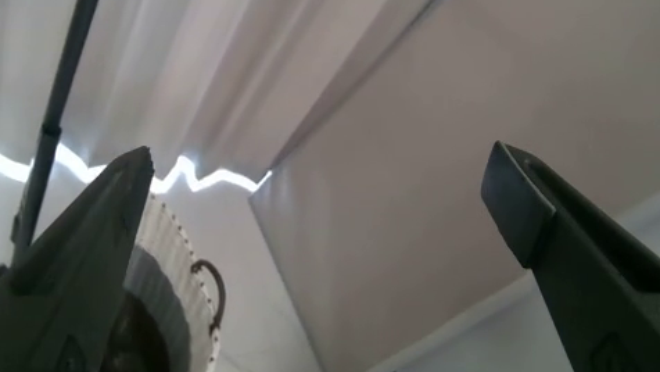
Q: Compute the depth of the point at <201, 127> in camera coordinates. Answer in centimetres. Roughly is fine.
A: It's roughly 135 centimetres from the lens.
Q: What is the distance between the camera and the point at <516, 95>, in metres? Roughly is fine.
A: Estimated at 1.14 metres.
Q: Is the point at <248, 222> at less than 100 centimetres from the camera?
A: No.
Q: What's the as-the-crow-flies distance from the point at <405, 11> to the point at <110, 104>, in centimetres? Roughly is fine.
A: Straight line: 86 centimetres.
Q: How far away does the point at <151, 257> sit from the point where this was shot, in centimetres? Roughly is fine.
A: 100 centimetres, roughly.
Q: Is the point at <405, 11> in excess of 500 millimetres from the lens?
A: Yes.
